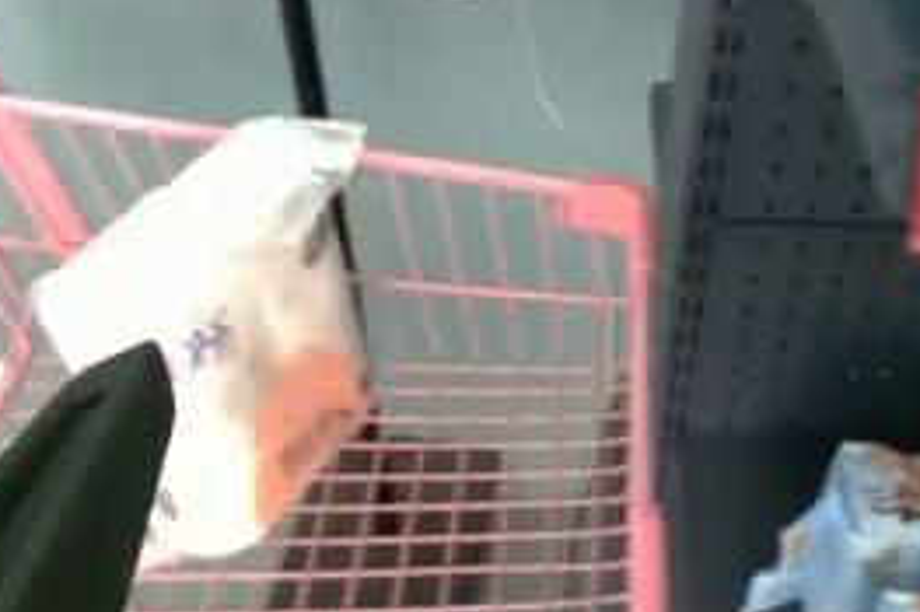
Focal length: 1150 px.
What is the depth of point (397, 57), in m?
2.037
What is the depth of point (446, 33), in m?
2.091
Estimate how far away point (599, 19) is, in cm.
213.4
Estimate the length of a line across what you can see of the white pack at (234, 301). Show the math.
Real size ≈ 17.2 cm
Edge pixels: (179, 174), (310, 476)
Apparent size = √((310 − 179)² + (476 − 174)²) = 329 px
